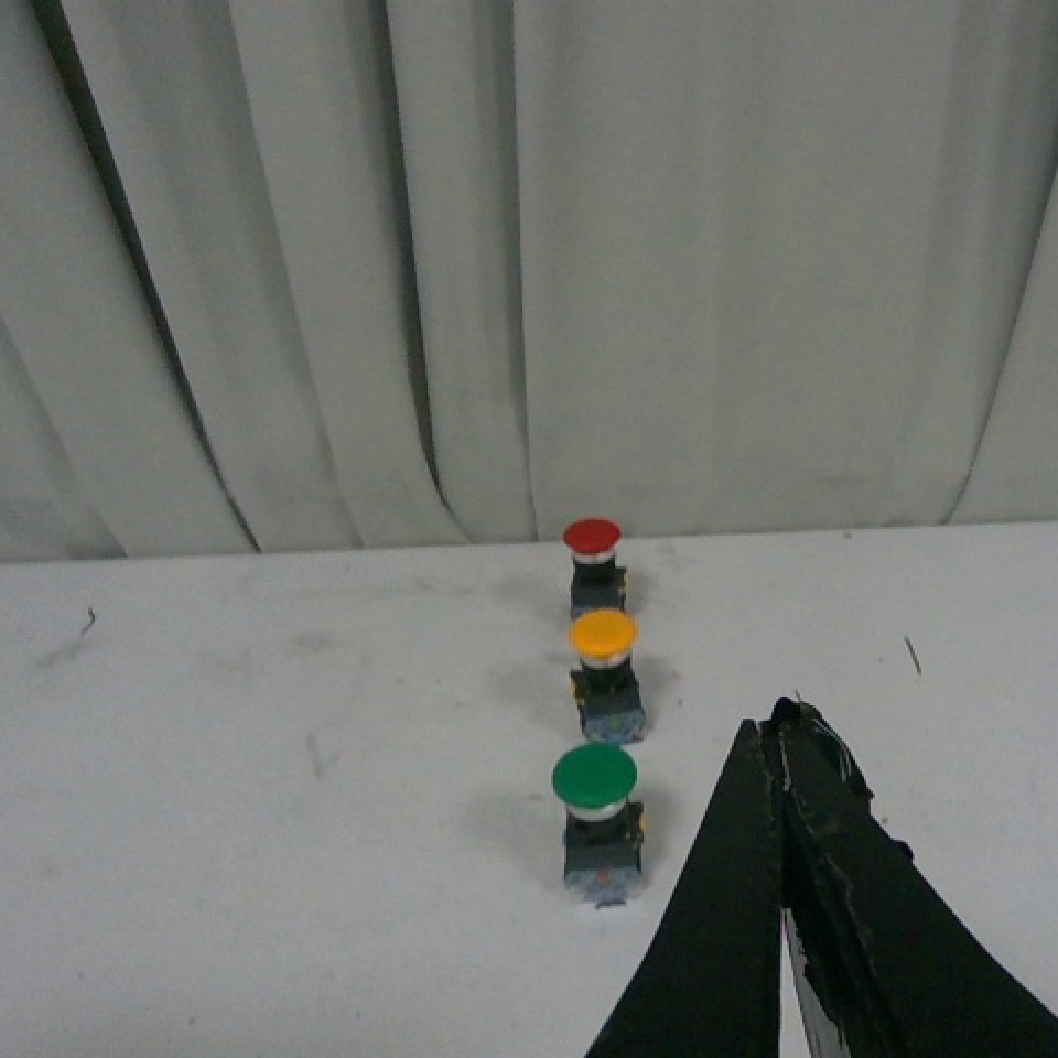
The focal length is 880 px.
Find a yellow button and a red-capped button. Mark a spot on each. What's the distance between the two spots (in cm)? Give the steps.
Yellow button: pixel (600, 633), depth ≈ 48.7 cm
Red-capped button: pixel (596, 534), depth ≈ 58.4 cm
Offset across the image ≈ 5.6 cm
Depth offset = 58.4 − 48.7 = 9.7 cm
Straight-line distance = √(offset across the image² + depth offset²) = √(5.6² + 9.7²) = 11.2 cm
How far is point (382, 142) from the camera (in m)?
0.53
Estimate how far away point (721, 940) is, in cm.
6.9
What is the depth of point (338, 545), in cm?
71.6
